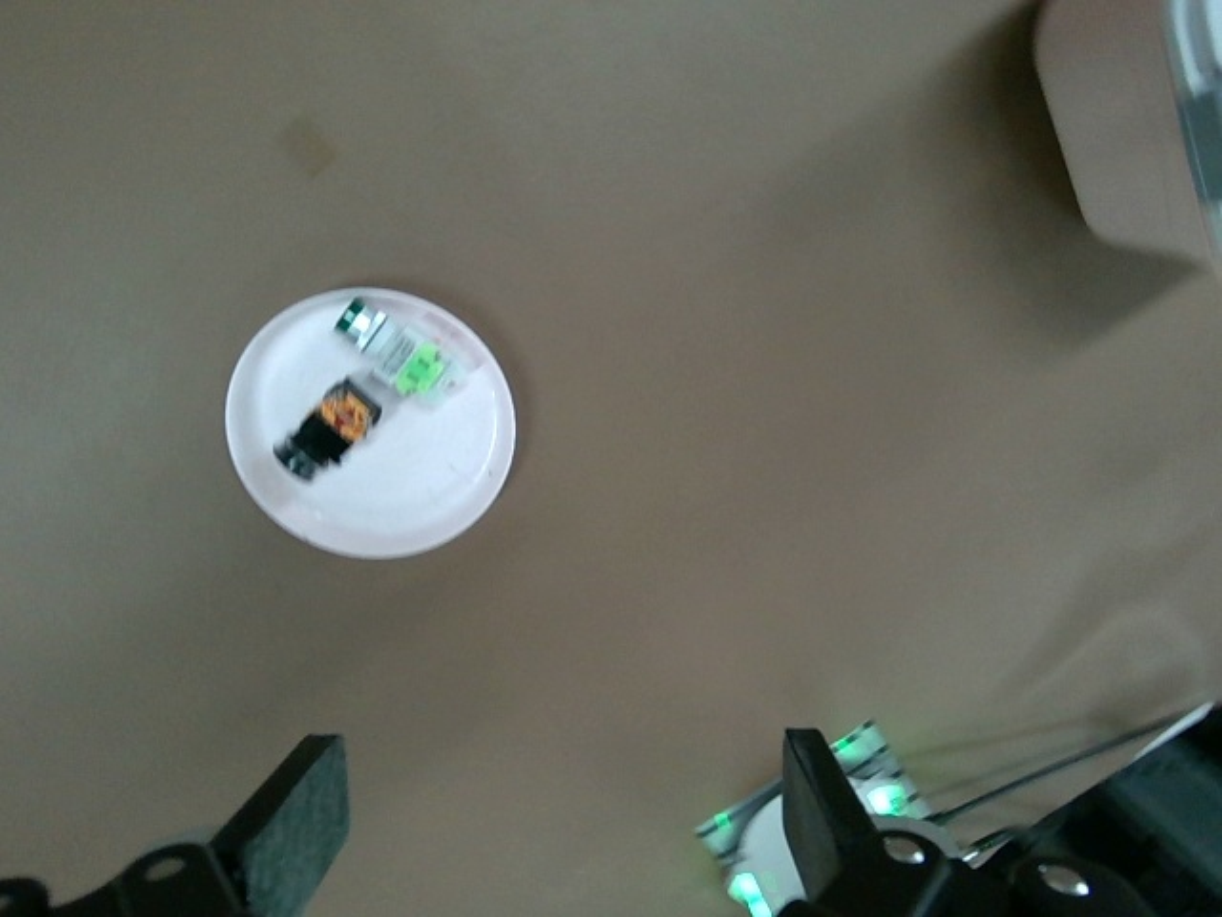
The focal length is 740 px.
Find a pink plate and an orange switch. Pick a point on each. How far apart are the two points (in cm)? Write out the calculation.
Pink plate: at (411, 503), depth: about 53.4 cm
Orange switch: at (329, 425), depth: about 48.8 cm
Difference across the image: about 6.8 cm
Depth difference = 53.4 - 48.8 = 4.6 cm
Total distance = sqrt(difference across the image^2 + depth difference^2) = sqrt(6.8^2 + 4.6^2) = 8.2 cm
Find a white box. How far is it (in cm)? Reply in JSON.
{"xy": [1127, 132], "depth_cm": 44.9}
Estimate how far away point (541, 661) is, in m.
0.60
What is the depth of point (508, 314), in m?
0.50
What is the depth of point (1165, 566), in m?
0.69
